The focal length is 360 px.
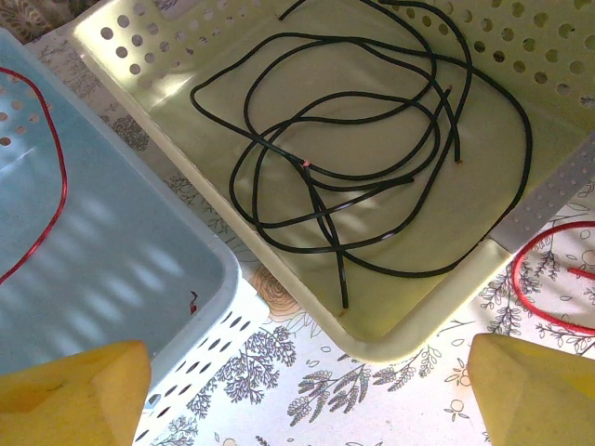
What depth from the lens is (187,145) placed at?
28.0 cm

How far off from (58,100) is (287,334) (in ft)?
0.888

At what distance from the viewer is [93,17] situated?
0.243 meters

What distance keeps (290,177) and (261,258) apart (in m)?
0.117

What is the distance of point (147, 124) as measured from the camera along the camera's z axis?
0.610ft

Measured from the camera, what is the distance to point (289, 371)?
0.660 feet

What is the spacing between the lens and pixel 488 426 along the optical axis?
85 mm

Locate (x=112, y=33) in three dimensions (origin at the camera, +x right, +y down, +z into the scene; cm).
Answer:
(-13.5, -13.7, 25.8)

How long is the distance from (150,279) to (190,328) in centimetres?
12.0

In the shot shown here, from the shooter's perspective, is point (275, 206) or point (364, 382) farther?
point (275, 206)

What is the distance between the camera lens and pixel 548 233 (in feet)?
0.661

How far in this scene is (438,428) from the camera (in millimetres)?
176

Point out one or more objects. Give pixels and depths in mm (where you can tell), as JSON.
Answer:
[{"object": "pale yellow basket", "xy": [390, 345], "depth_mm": 118}, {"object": "black cable", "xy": [372, 176]}, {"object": "blue basket", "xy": [112, 280], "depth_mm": 245}, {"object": "red strand", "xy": [64, 186]}]

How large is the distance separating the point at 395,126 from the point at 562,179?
0.134 meters

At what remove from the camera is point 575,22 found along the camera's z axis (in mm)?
188

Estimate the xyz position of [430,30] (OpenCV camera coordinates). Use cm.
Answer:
(9.5, -14.1, 26.1)

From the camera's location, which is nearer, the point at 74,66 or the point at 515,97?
the point at 515,97

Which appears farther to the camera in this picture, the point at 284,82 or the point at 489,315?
the point at 284,82
